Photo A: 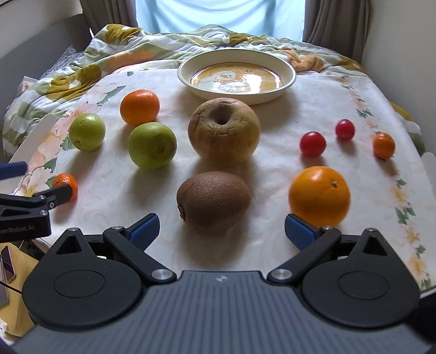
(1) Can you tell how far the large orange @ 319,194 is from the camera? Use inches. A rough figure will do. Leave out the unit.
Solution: 6
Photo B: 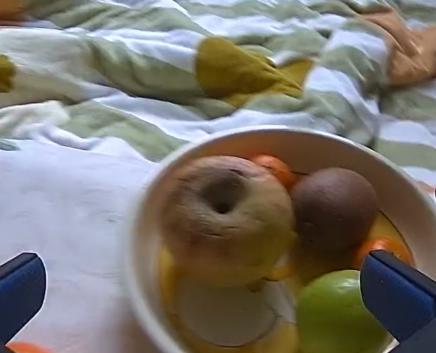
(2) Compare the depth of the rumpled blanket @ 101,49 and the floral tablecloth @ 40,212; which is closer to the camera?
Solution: floral tablecloth
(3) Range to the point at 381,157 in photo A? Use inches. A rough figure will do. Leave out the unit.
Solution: 8
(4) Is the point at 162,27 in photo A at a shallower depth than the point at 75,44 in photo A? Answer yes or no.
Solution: No.
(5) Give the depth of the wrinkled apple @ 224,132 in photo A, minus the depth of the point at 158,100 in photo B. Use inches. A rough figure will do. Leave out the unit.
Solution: -21
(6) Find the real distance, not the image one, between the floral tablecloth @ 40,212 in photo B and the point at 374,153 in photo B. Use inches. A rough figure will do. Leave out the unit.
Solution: 9
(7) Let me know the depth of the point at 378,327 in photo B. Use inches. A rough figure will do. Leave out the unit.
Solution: 9
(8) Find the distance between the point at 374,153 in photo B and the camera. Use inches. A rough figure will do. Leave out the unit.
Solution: 13
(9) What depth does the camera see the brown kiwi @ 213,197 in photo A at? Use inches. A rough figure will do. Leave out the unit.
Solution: 6
